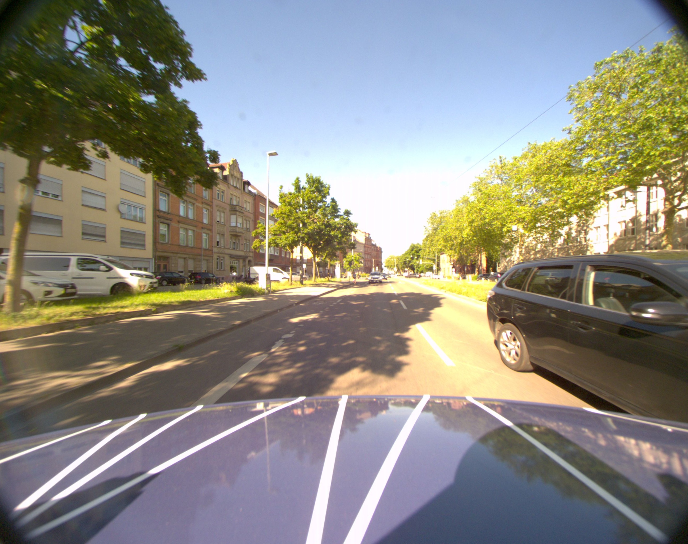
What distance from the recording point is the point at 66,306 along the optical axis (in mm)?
7862

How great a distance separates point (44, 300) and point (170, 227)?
23.8 meters

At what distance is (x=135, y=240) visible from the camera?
24.1m

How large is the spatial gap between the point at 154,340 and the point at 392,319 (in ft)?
23.1

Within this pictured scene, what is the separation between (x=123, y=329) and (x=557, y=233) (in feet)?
144

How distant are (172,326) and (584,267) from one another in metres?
50.4

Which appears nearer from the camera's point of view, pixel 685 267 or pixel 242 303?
pixel 242 303

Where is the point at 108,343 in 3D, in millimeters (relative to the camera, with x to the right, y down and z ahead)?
(-5118, 1485, 5229)

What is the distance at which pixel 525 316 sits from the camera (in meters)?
3.21

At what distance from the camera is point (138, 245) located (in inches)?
958

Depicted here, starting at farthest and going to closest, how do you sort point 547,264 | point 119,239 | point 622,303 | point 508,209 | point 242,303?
point 547,264
point 508,209
point 119,239
point 242,303
point 622,303

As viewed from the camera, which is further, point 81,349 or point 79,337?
point 79,337

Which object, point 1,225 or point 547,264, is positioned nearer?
point 1,225

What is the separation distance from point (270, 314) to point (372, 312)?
425 centimetres

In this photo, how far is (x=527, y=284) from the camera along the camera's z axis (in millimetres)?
3504

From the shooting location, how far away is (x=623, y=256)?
95.3 ft

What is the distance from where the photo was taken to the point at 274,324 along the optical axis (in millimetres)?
7973

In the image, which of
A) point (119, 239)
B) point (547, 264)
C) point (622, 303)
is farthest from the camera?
point (547, 264)

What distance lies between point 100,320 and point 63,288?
364 centimetres

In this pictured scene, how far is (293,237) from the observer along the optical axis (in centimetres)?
1851

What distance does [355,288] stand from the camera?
27735 millimetres

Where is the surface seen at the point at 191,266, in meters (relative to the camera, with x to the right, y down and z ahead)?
(-20.08, -1.09, 31.55)

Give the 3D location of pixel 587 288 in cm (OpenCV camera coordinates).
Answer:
(267, 15, 266)
